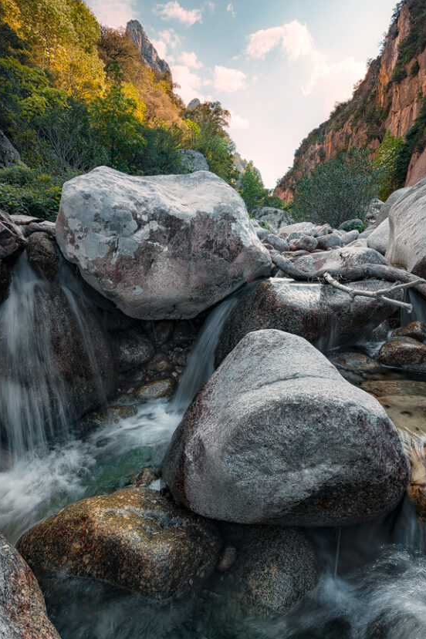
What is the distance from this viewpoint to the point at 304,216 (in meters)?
22.8

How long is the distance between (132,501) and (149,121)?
32.9m

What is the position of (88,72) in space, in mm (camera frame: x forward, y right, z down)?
(22833, -8196, -16400)

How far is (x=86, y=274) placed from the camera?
438 cm

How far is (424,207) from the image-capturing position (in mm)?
6620

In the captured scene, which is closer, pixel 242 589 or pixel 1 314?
pixel 242 589

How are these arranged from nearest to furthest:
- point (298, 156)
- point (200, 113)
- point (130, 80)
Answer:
point (130, 80), point (200, 113), point (298, 156)

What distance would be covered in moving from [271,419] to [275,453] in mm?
247

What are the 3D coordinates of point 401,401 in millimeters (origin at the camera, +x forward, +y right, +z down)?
(3834, 2343, 1017)

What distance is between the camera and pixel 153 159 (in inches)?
547

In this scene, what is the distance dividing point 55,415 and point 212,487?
265 centimetres

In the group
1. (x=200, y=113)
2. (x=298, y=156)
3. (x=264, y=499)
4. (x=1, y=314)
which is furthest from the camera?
(x=298, y=156)

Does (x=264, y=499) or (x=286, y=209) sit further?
(x=286, y=209)

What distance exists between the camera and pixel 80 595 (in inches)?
93.8

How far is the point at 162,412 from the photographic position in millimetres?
4774

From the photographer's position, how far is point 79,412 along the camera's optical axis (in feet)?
14.7

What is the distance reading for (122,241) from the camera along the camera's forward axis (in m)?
4.24

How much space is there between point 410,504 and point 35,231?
5362mm

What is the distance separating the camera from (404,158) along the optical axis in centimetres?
1879

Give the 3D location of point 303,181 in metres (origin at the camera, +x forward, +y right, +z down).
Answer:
(22.17, 6.27, -9.37)

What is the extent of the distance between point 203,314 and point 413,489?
376cm

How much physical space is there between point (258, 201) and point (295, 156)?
3253cm

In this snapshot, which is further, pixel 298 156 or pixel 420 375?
pixel 298 156
